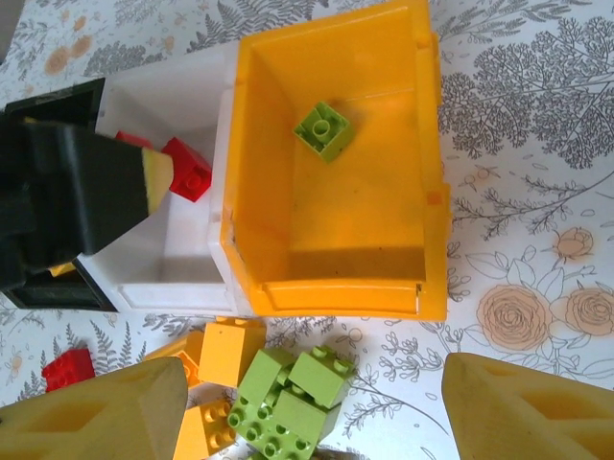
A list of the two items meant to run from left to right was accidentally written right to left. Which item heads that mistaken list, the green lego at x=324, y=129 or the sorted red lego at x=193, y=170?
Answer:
the green lego
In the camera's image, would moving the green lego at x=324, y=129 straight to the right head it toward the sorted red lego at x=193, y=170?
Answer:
no
